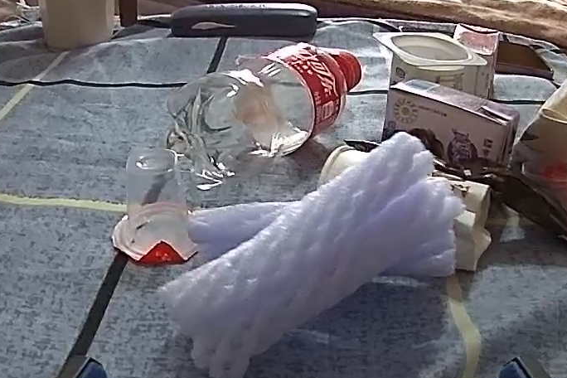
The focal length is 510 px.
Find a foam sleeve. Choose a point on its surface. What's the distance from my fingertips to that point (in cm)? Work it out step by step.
Where the fingertips would meet: at (299, 354), depth ≈ 13.1 cm
Foam sleeve: at (317, 249), depth ≈ 17.1 cm
Forward = object depth − fingertip depth = 17.1 − 13.1 = 4.0 cm
Right of the fingertips ≈ 0.6 cm
Down from the fingertips ≈ -2.5 cm
Distance = √(forward² + right² + down²) = √(4.0² + 0.6² + (-2.5)²) = 4.8 cm
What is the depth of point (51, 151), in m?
0.305
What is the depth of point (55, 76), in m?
0.400
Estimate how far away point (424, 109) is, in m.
0.274
